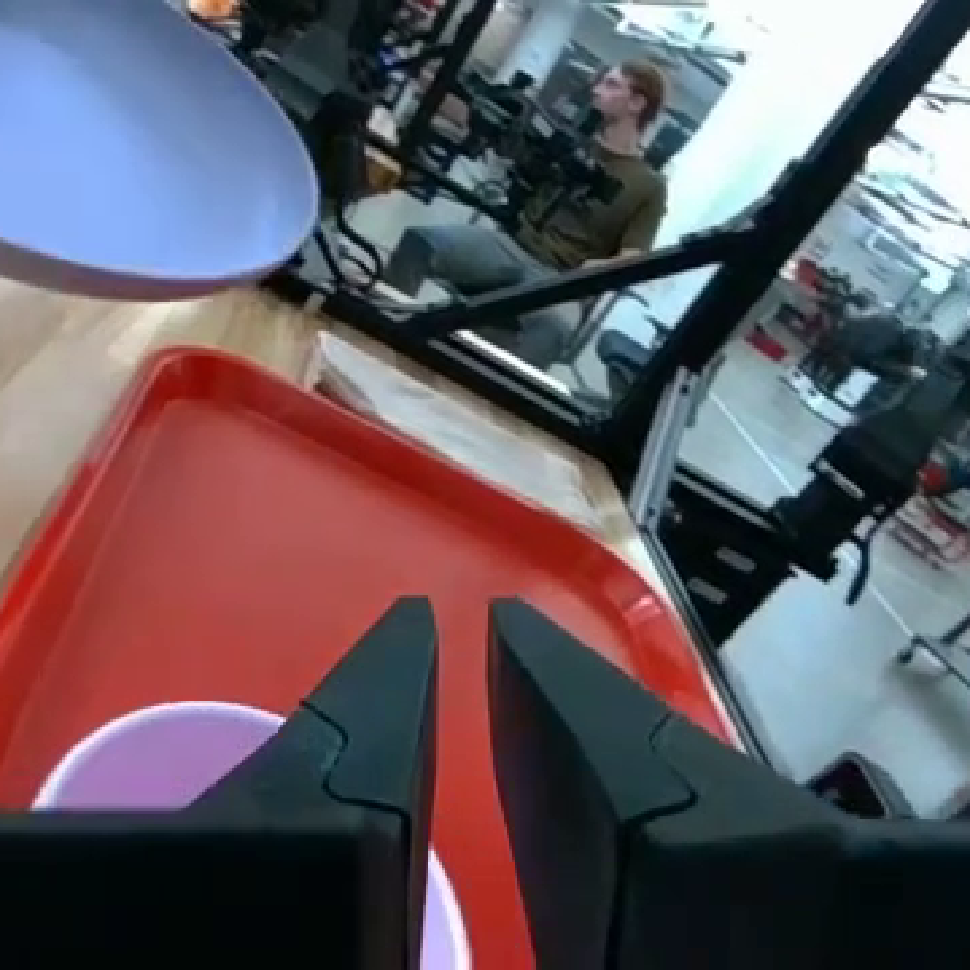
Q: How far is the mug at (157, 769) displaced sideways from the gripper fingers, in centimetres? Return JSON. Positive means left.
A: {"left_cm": 5.9}
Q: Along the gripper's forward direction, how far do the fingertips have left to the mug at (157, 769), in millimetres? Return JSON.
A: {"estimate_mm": 56}
